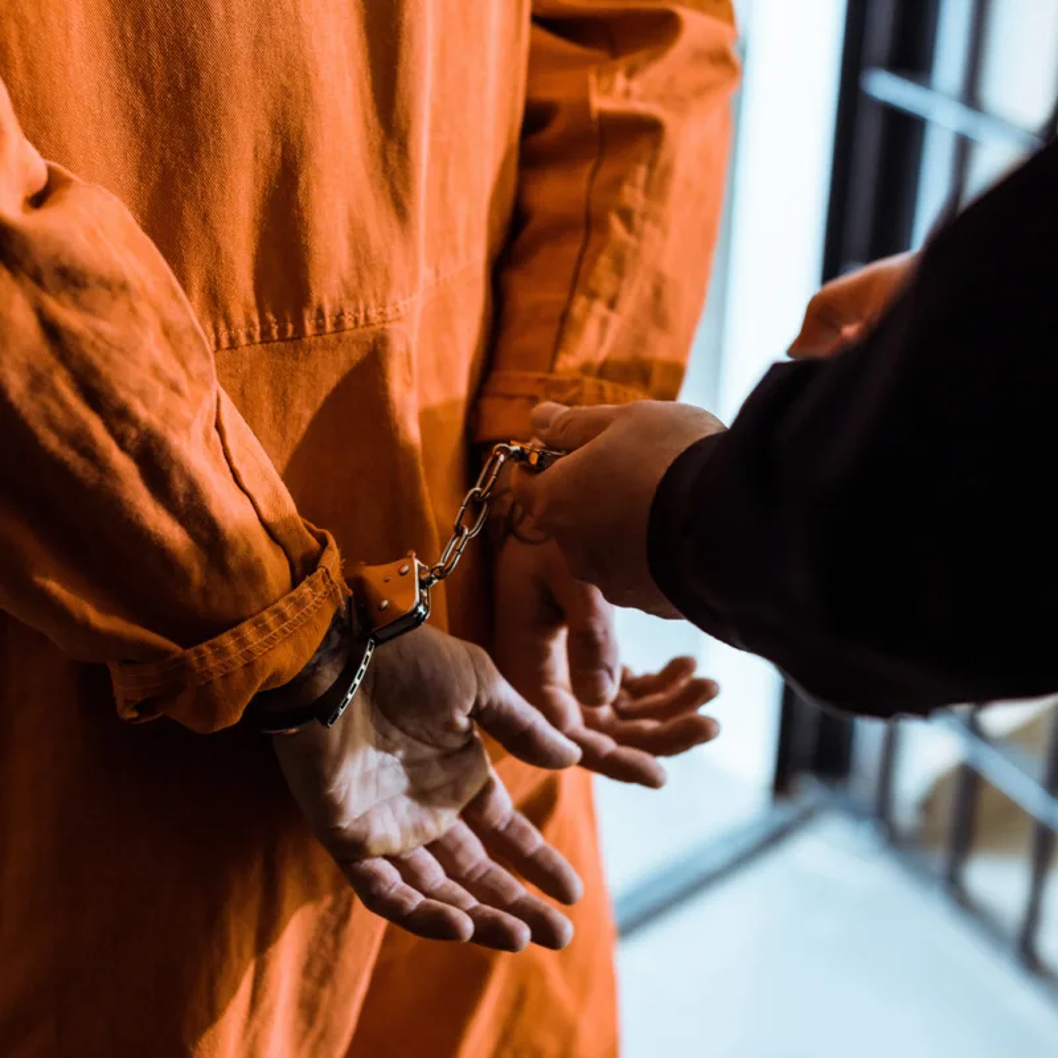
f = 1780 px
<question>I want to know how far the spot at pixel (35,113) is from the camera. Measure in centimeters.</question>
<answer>The spot at pixel (35,113) appears at a camera distance of 87.6 centimeters.</answer>
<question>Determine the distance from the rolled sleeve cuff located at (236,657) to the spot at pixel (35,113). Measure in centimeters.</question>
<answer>A straight line from the rolled sleeve cuff located at (236,657) to the spot at pixel (35,113) would be 28.7 centimeters long.</answer>
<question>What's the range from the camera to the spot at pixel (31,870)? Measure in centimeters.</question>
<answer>The camera sees the spot at pixel (31,870) at a depth of 97.2 centimeters.</answer>
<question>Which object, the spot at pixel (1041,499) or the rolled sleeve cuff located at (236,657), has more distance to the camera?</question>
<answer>In terms of distance to the camera, between the spot at pixel (1041,499) and the rolled sleeve cuff located at (236,657) the larger belongs to the rolled sleeve cuff located at (236,657).</answer>
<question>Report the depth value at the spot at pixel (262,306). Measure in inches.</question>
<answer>Measured from the camera, the spot at pixel (262,306) is 37.6 inches away.</answer>
